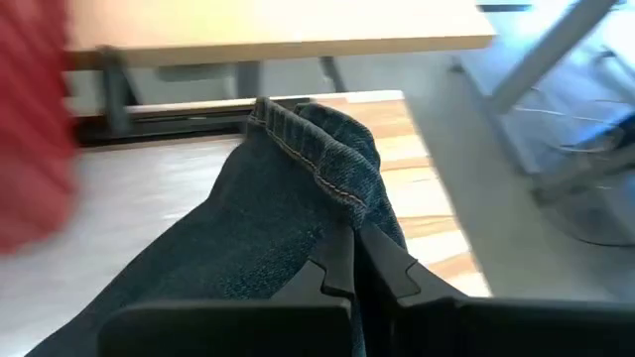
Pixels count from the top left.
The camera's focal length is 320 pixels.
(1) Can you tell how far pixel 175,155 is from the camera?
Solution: It's 313 mm away.
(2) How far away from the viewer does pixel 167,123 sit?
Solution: I'd estimate 318 mm.
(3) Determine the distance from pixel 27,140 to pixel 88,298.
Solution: approx 121 mm
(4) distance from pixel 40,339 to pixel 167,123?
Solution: Around 198 mm.
